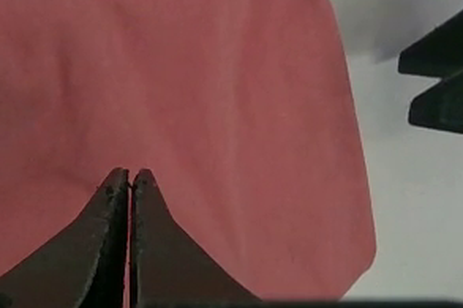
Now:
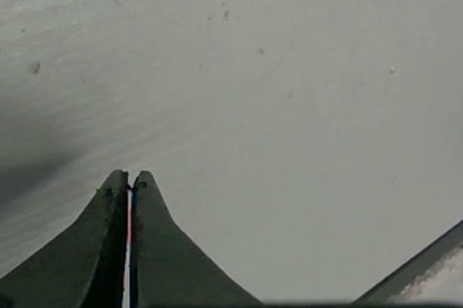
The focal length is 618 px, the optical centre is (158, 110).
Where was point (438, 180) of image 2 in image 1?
out of view
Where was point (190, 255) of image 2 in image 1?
on the gripper
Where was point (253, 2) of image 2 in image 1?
hidden
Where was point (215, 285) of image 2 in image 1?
on the gripper
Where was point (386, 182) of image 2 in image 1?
out of view
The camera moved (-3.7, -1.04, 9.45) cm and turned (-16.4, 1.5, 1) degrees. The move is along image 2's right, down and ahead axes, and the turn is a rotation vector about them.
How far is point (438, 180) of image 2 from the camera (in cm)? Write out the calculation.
Match in image 1: out of view, so can't triangulate
Estimated depth ~ 29.6 cm
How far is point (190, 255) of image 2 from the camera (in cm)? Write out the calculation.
Match in image 1: it moves with the camera, so can't triangulate
Estimated depth ~ 9.8 cm
